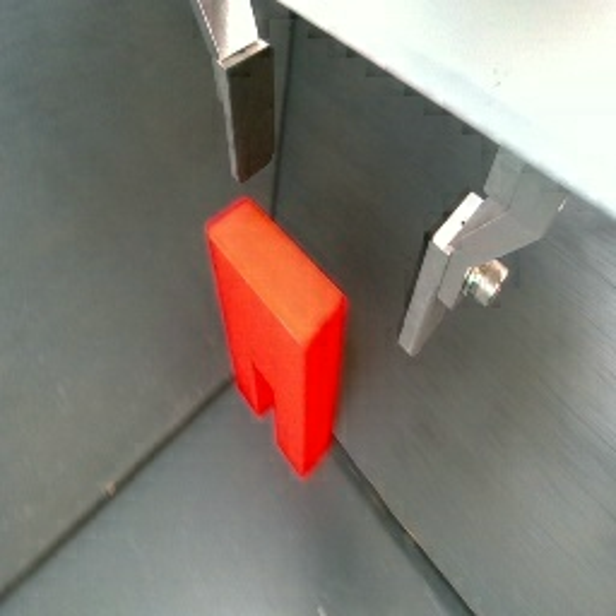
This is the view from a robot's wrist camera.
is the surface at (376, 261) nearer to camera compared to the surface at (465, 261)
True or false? false
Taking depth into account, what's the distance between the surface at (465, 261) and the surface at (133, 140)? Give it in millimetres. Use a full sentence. The distance separating the surface at (465, 261) and the surface at (133, 140) is roughly 177 mm.
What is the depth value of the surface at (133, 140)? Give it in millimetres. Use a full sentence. From where the picture was taken, the surface at (133, 140) is about 202 mm away.
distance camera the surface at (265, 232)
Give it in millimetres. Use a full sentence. The photo places the surface at (265, 232) at a depth of 159 mm.
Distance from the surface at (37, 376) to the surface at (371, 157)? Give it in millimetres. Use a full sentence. The surface at (371, 157) and the surface at (37, 376) sit about 193 mm from each other.
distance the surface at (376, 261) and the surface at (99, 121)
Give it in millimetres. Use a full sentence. The actual distance between the surface at (376, 261) and the surface at (99, 121) is close to 155 mm.
